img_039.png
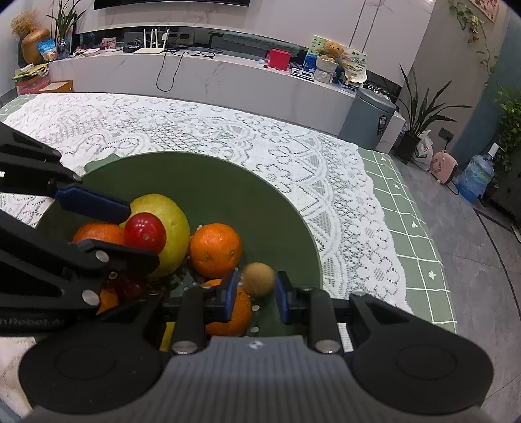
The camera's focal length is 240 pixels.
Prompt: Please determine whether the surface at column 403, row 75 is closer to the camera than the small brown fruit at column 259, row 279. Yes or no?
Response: No

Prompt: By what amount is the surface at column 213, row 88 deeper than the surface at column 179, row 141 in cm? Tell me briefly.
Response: Roughly 101 centimeters farther from the camera.

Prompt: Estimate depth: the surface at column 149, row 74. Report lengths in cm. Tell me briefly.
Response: 130 centimeters from the camera.

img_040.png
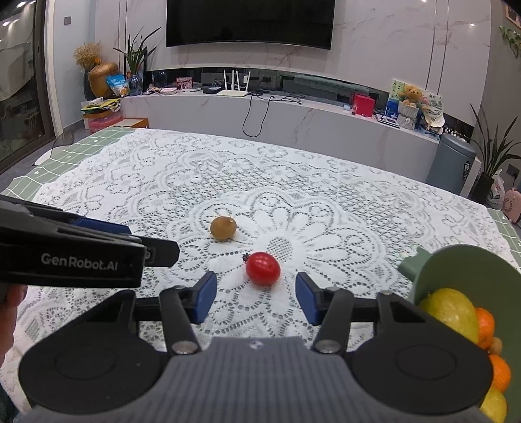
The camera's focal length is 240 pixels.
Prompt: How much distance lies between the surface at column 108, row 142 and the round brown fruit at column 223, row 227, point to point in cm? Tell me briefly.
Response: They're about 47 centimeters apart.

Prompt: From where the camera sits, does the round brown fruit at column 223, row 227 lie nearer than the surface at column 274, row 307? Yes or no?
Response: No

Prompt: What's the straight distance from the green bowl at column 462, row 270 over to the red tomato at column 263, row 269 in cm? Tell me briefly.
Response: Looks like 19 centimeters.

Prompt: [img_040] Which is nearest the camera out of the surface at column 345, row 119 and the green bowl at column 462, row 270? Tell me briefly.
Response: Pretty sure it's the green bowl at column 462, row 270.

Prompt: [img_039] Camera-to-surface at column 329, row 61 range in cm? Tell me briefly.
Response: It's 128 centimeters away.

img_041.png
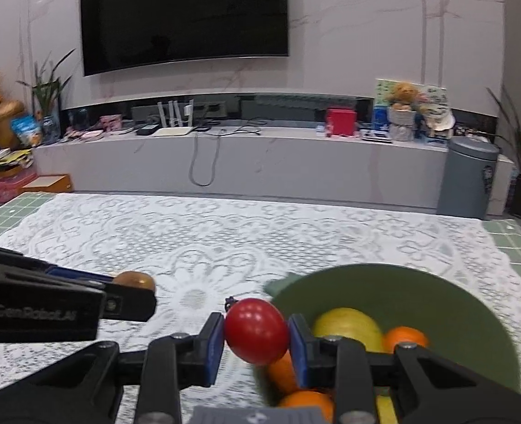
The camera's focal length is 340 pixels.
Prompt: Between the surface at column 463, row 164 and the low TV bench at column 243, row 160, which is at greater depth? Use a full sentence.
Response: I'd go with the low TV bench at column 243, row 160.

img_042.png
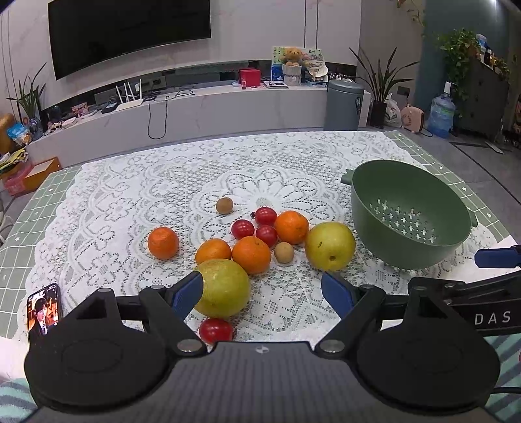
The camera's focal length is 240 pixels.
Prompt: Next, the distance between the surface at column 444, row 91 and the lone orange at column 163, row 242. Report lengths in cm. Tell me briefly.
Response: Roughly 271 centimeters in a straight line.

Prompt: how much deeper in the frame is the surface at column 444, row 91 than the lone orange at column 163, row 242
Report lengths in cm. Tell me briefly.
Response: Just about 137 centimeters.

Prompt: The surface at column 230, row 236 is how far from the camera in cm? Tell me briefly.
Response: Estimated at 35 centimeters.

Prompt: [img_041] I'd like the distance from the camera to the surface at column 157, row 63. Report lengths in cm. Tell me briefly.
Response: I'd say 171 centimeters.

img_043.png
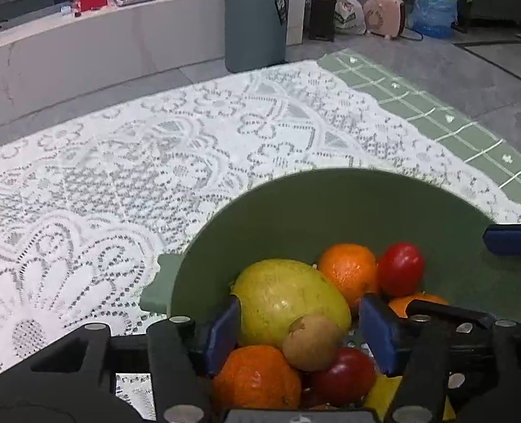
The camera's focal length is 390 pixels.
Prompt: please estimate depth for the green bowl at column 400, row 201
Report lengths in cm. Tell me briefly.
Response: I'd say 24 centimeters.

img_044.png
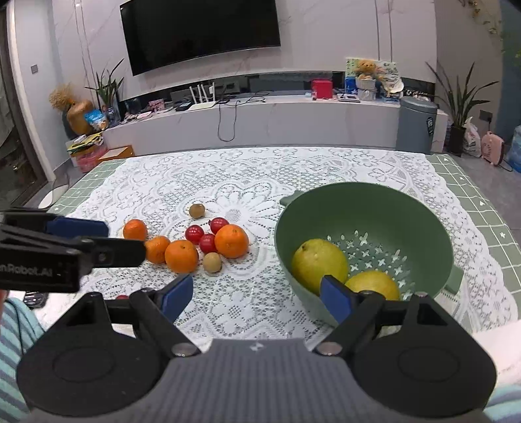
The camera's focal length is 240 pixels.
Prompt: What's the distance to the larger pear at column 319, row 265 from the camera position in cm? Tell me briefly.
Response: It's about 24 centimeters away.

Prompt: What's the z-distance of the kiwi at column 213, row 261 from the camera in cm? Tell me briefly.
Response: 31 centimeters, roughly.

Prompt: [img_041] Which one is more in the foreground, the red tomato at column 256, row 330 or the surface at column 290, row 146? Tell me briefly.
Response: Looks like the red tomato at column 256, row 330.

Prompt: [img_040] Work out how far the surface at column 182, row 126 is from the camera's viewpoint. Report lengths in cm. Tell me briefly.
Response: Maybe 166 centimeters.

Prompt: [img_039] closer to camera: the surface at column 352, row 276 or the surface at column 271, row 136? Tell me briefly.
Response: The surface at column 352, row 276 is nearer.

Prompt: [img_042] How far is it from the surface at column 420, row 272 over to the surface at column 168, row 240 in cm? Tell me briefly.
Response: Approximately 36 centimeters.

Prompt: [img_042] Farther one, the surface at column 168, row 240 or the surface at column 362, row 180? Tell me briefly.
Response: It would be the surface at column 362, row 180.

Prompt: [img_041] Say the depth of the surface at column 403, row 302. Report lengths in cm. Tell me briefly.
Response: Depth: 28 centimeters.

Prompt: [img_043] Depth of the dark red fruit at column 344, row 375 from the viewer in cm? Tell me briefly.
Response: 17 centimeters from the camera.

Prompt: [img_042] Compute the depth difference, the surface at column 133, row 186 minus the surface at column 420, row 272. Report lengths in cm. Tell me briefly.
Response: Roughly 16 centimeters farther from the camera.

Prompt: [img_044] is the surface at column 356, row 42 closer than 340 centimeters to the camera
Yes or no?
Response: Yes

